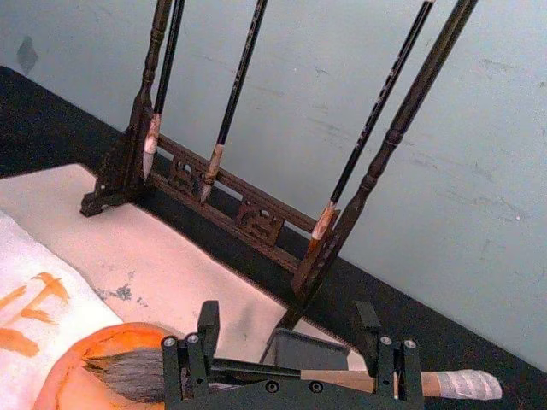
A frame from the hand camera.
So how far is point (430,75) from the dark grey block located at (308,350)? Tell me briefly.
The estimated distance from the dark grey block located at (308,350) to point (430,75) is 8.6 in.
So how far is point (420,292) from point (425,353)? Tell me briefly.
The estimated distance from point (425,353) to point (420,292) is 4.0 in.
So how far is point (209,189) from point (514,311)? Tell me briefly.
The estimated distance from point (514,311) to point (209,189) is 15.5 in.
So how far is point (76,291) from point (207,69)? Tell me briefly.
The estimated distance from point (207,69) to point (76,291) is 14.4 in.
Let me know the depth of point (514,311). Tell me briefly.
The depth of point (514,311) is 16.0 in.
